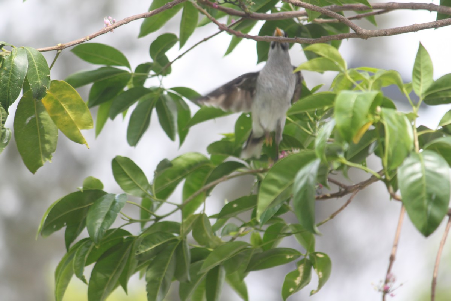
| the green leaf at column 34, row 133 width estimate | 2.4 inches |
| depth order the thin twig at column 339, row 209 vs the grey and brown bird at column 262, row 97 - farther | The grey and brown bird |
